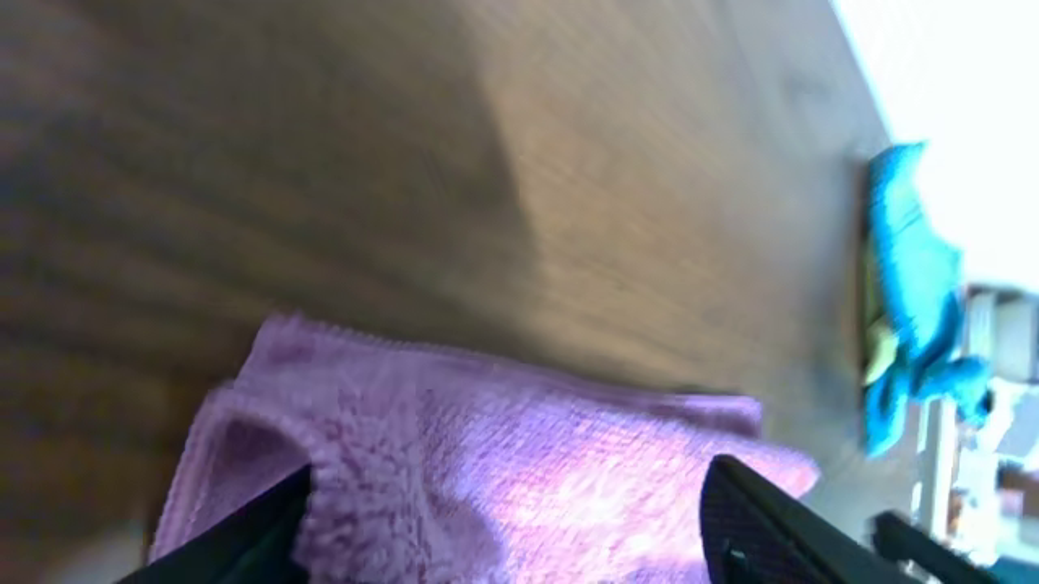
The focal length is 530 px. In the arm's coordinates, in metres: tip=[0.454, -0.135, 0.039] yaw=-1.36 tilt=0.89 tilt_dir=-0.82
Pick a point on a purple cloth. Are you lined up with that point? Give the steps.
Purple cloth: at (510, 472)
Where the gripper would land, going straight down: (415, 439)
Gap right in the image ≈ 0.029 m
Gap up in the image ≈ -0.015 m
Image right, in the arm's axes = (cos(yaw), sin(yaw)) = (cos(-1.36), sin(-1.36)) = (0.209, -0.978)
Image up, in the arm's axes = (-sin(yaw), cos(yaw)) = (0.978, 0.209)
Move = gap right × image right + gap up × image up = 0.029 × (0.209, -0.978) + (-0.015) × (0.978, 0.209) = (-0.009, -0.031) m
Target = tip + move = (0.454, -0.135) + (-0.009, -0.031) = (0.445, -0.166) m
Length of the move = √((-0.009)² + (-0.031)²) = 0.032 m
Lined up (within 0.02 m)? 0.032 ≥ 0.02, so no
